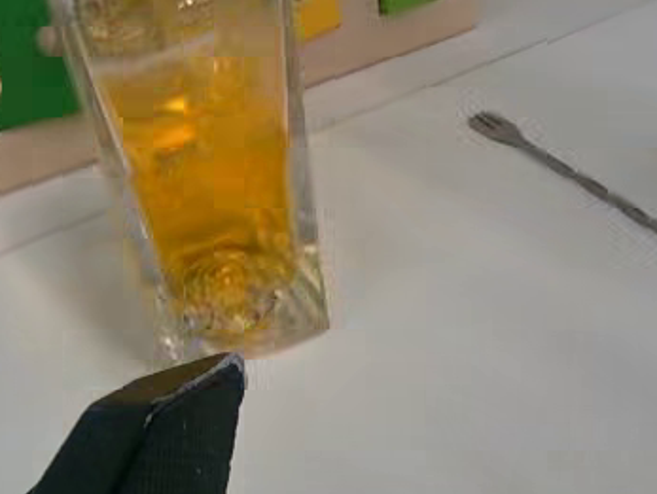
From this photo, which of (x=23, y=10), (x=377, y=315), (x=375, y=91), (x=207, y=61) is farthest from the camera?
(x=375, y=91)

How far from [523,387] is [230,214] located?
96mm

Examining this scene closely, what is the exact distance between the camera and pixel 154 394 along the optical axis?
0.275ft

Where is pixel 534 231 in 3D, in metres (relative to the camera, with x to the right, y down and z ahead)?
(0.077, -0.006, 0.275)

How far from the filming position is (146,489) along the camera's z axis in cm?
7.2

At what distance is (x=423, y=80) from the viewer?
0.397 m

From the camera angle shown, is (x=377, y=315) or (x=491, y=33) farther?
(x=491, y=33)

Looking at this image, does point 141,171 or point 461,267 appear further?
point 461,267

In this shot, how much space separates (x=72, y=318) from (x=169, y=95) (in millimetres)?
98

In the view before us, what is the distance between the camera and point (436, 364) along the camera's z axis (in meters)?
0.221

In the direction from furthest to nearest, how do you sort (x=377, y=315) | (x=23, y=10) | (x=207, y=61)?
1. (x=23, y=10)
2. (x=377, y=315)
3. (x=207, y=61)

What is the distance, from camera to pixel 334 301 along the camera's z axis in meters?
0.252

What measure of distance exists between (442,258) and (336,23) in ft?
0.571

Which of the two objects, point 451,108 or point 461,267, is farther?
point 451,108

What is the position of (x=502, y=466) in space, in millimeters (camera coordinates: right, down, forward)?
(45, 57, 186)

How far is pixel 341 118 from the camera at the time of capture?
1.212 feet

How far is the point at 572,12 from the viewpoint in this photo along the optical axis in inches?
18.36

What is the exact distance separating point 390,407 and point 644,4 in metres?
0.379

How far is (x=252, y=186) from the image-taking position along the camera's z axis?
21.2 cm

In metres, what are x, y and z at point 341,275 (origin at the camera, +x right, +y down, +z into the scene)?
(0.005, 0.010, 0.264)

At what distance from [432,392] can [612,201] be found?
0.125 m

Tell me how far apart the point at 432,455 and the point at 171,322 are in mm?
84

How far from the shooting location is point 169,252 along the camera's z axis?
0.212m
